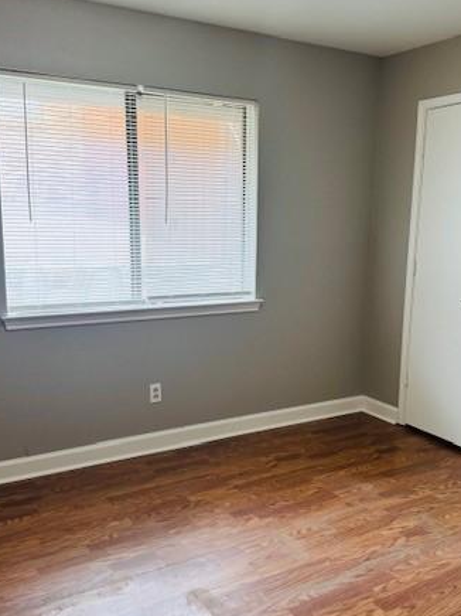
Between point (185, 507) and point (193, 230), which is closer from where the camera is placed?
point (185, 507)

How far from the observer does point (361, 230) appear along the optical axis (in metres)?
4.22

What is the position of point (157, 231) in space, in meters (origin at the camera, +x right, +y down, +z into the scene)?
(-0.42, -0.44, 3.47)

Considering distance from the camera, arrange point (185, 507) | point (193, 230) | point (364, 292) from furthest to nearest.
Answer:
point (364, 292) → point (193, 230) → point (185, 507)

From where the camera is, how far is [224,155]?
11.9 feet

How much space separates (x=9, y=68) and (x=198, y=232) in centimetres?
129

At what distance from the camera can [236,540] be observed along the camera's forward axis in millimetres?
2620

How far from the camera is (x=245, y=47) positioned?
3.60 meters

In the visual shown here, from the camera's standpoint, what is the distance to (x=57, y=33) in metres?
3.08

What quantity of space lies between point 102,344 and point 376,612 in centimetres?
200

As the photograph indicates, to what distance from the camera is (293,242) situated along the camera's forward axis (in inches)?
155

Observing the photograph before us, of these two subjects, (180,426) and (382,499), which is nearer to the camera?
(382,499)

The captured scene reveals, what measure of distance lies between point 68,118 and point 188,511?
208 centimetres

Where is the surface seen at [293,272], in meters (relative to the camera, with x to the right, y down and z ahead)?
(0.42, -0.23, 3.97)

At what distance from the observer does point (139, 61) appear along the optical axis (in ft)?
10.8

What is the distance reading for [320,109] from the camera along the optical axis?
392 cm

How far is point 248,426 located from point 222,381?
0.38 meters

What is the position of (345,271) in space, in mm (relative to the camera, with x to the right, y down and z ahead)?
(814, -258, 4196)

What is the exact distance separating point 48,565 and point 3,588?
20cm

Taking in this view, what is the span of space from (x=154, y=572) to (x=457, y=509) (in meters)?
1.52

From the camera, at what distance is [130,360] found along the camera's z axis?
3.49m

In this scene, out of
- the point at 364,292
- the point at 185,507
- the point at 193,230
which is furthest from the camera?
the point at 364,292

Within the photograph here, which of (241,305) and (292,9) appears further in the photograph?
(241,305)
